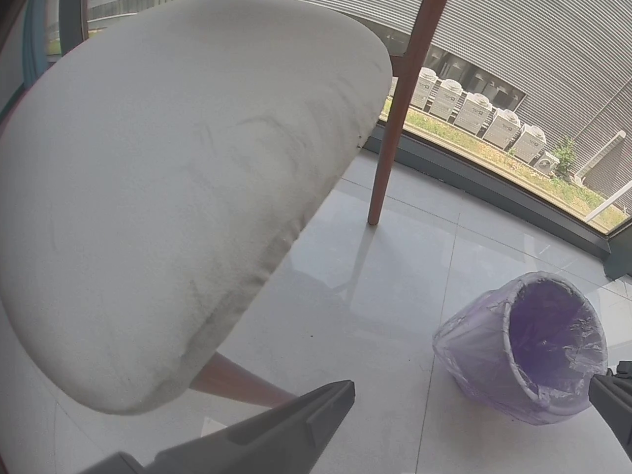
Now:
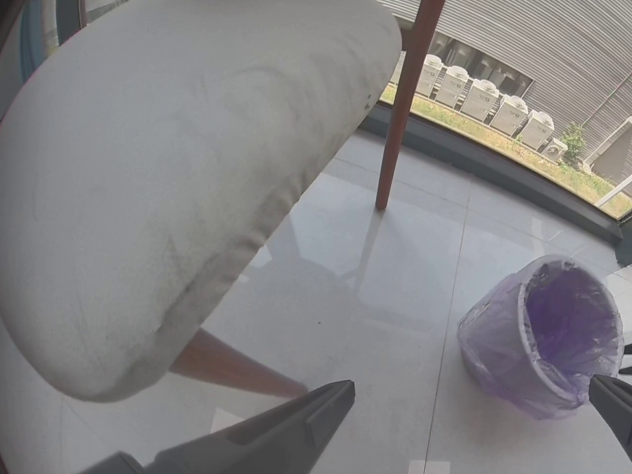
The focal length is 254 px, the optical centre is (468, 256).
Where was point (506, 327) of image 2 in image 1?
[491, 341]
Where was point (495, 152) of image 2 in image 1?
[486, 170]
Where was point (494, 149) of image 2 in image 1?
[486, 166]
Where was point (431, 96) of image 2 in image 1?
[425, 109]
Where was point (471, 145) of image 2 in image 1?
[463, 162]
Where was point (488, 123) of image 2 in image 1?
[481, 136]
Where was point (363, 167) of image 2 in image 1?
[355, 182]
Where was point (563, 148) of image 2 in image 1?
[555, 161]
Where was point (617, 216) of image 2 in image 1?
[607, 230]
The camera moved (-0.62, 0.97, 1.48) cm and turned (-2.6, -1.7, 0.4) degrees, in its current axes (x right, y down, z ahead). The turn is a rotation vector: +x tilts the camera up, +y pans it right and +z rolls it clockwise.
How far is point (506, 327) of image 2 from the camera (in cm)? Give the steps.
Match in image 1: (491, 341)
Lens distortion: small
Without the rotation = (491, 341) rotated by (2.6, 1.7, -0.4) degrees = (499, 328)
Disparity in x = 499 - 506 = -7 px, too small to triangulate
Estimated depth ≈ 32.2 cm
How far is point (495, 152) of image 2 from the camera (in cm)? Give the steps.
Match in image 1: (486, 170)
Lens distortion: small
Without the rotation = (486, 170) rotated by (2.6, 1.7, -0.4) degrees = (493, 157)
Disparity in y = 157 - 152 = 5 px, too small to triangulate
Estimated depth ≈ 73.3 cm
